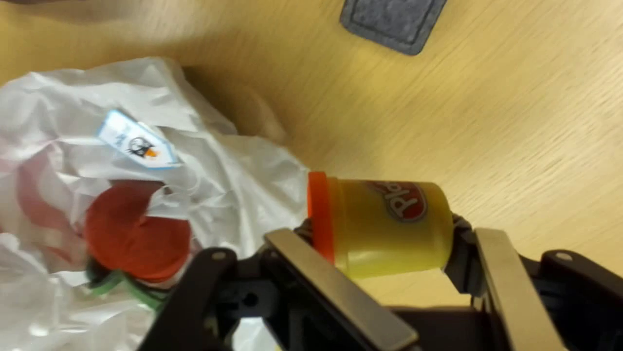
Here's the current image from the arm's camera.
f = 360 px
> Guess the length of the yellow cylindrical Play-Doh tub. (Unit: mm)
53 mm.
> Can you estimate how wide the yellow cylindrical Play-Doh tub actually is, in mm?
36 mm.
> Say the depth of the yellow cylindrical Play-Doh tub. (Unit: mm)
130 mm.
